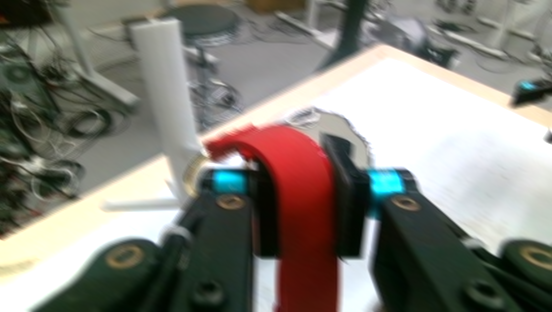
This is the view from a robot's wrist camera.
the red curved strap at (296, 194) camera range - 0.08 metres
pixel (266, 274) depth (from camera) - 0.30 metres
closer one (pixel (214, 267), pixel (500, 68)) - pixel (214, 267)
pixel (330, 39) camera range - 2.26 metres
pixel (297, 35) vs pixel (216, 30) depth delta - 1.30 metres
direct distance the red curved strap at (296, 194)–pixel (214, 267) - 0.04 metres
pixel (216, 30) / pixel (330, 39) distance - 1.49 metres
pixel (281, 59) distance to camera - 2.03 metres
